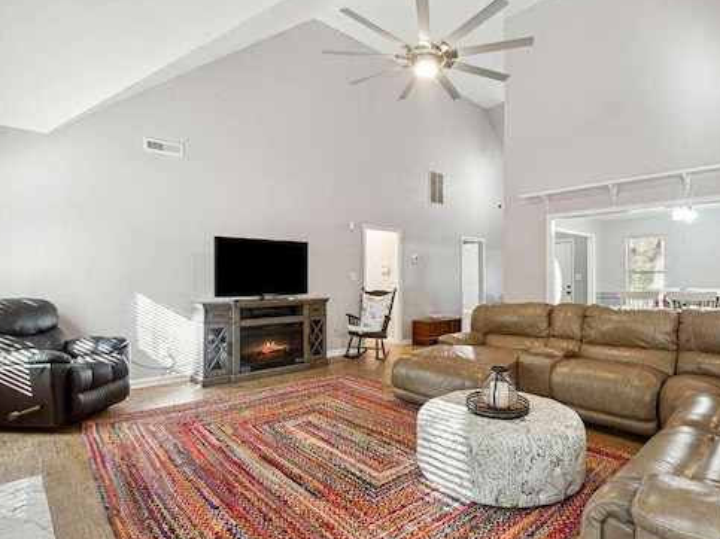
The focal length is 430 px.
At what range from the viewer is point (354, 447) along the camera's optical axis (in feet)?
9.78

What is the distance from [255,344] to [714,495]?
4.86 meters

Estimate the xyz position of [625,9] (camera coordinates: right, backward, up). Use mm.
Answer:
(3022, -4645, 2955)

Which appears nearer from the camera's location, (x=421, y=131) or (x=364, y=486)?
(x=364, y=486)

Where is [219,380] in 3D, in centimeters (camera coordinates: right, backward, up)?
(-153, -498, -124)

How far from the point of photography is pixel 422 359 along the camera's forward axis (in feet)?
12.4

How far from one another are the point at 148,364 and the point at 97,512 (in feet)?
9.57

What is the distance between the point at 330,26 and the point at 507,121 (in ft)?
10.0

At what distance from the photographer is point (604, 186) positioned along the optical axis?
15.6 ft

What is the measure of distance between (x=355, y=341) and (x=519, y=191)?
3409 millimetres

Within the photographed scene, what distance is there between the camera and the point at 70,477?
278 centimetres

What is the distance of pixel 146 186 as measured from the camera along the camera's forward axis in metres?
5.07

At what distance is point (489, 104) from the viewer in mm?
8994

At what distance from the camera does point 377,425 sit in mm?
3404

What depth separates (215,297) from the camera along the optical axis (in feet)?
17.4

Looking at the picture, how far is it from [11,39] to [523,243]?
522 cm

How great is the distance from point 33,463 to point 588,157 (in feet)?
19.1

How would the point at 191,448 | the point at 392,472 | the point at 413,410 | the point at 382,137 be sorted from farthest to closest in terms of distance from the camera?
the point at 382,137
the point at 413,410
the point at 191,448
the point at 392,472

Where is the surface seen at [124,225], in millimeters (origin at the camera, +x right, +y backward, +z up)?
(-2488, -4942, 468)

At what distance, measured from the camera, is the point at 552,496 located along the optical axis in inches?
83.2

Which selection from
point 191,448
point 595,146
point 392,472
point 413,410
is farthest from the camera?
point 595,146

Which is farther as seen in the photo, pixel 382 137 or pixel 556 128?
pixel 382 137

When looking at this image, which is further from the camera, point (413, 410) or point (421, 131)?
point (421, 131)
